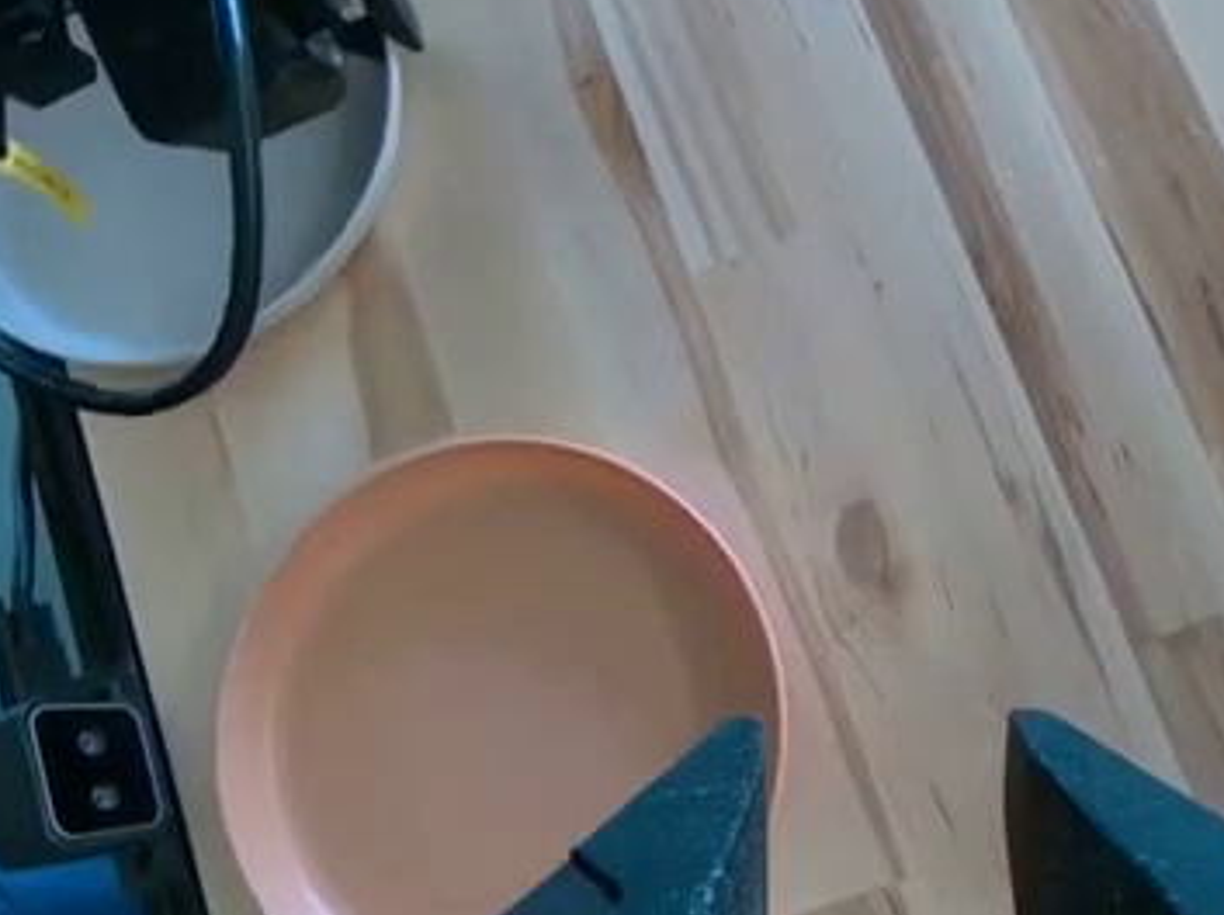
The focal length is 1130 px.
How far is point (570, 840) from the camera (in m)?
0.362
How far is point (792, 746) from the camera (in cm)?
35.8
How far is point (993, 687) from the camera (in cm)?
35.2
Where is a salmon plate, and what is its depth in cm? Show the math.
Position in the image: (504, 726)
Opposite edges: (226, 831), (705, 517)
Size in pixels = sqrt((705 - 226)**2 + (831 - 517)**2) = 573 px
Physical size ~ 18.6 cm
Depth = focal length * physical size / size in pixels = 1130 * 18.6 / 573 = 36.7 cm
